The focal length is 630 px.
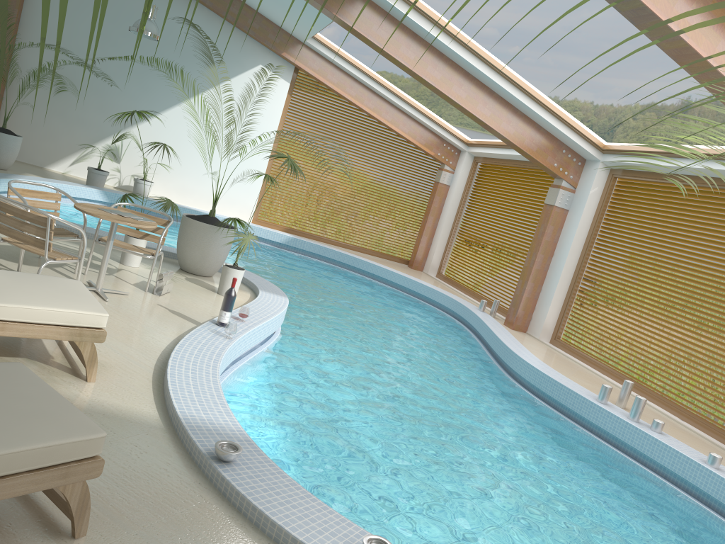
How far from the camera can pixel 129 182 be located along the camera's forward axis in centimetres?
1352

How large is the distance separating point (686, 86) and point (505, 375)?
12277mm

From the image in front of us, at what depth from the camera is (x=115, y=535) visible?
8.11ft

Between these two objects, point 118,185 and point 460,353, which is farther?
point 118,185

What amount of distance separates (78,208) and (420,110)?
1008cm

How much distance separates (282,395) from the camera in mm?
5211

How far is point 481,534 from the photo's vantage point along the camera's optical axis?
3.91 metres

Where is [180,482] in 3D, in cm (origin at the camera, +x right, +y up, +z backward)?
(-87, -100, -298)

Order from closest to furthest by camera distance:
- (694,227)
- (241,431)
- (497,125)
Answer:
(241,431), (694,227), (497,125)

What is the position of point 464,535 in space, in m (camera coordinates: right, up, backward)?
(0.62, -1.61, -3.83)

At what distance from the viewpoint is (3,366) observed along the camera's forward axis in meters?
2.63

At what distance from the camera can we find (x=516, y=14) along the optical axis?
19471 mm

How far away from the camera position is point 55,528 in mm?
2409

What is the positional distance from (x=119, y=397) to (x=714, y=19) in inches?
142

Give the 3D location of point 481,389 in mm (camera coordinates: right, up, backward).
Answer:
(1388, -1364, -7307)

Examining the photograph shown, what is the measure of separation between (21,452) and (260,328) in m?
3.83

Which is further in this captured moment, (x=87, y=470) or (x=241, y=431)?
(x=241, y=431)

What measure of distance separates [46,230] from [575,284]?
8.05 m

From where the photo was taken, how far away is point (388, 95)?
14.0 metres

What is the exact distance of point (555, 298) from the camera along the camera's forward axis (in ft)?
33.9

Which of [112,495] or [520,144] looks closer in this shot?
[112,495]

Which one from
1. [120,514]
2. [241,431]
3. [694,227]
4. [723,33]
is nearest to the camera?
[120,514]

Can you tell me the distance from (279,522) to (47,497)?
96cm
